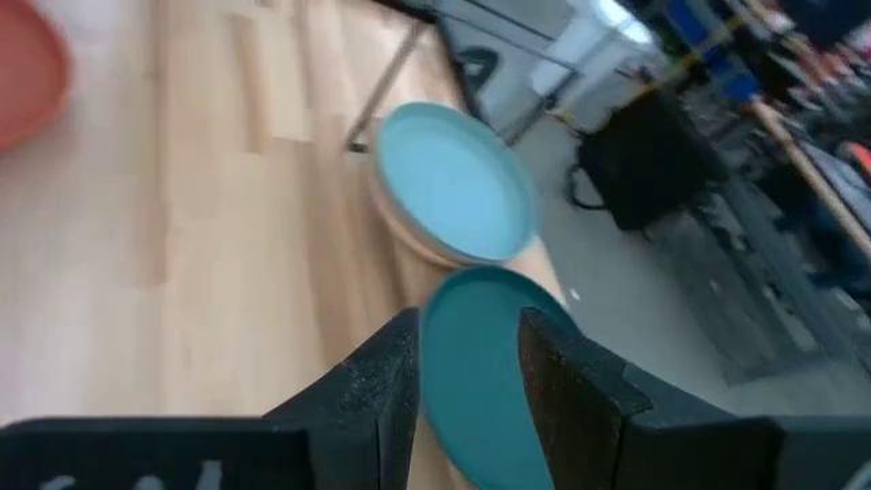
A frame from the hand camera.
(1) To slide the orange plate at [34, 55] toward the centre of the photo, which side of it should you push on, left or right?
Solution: Left.
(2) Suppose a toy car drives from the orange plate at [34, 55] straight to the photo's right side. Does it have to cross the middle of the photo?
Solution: Yes.
